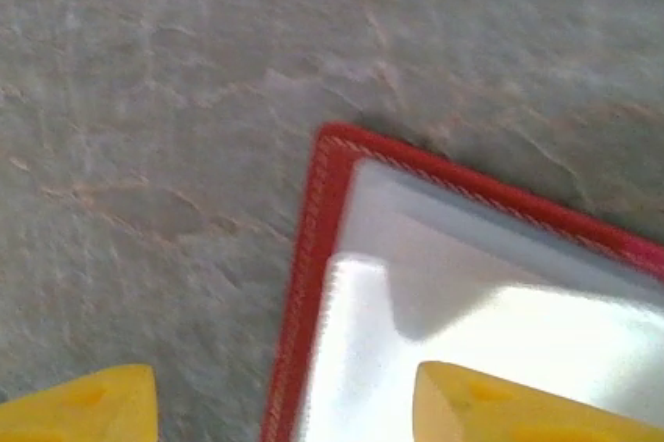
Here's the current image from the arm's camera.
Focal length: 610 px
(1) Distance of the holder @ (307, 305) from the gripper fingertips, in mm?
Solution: 49
